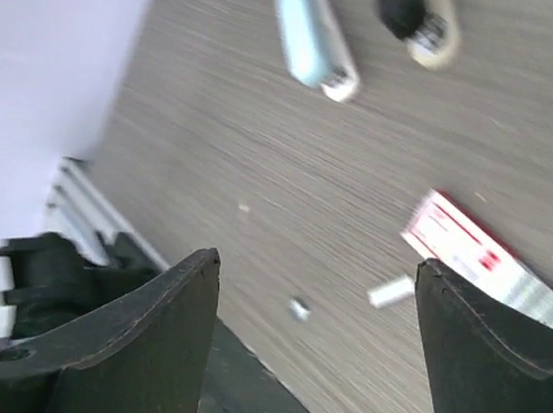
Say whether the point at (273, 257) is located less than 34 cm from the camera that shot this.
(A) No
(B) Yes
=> A
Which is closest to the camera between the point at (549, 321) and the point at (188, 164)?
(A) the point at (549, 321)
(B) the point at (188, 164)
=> A
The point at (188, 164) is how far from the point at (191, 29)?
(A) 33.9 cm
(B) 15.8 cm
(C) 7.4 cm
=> B
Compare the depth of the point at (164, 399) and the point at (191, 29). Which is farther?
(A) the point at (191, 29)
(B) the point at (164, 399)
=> A
